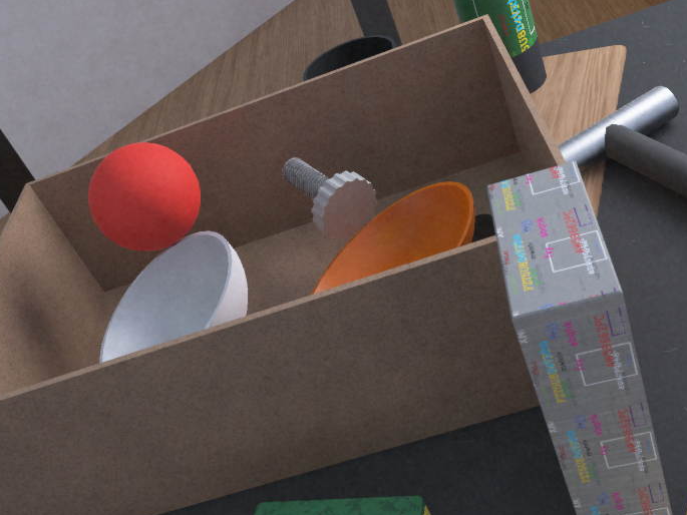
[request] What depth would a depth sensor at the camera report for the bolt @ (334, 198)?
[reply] 581 millimeters
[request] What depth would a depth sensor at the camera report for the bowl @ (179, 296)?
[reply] 612 millimeters
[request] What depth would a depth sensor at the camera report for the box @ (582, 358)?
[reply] 308 millimeters
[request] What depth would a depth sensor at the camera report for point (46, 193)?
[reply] 675 millimeters
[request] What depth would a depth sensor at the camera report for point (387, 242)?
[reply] 601 millimeters
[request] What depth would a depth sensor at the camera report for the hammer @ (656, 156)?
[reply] 573 millimeters
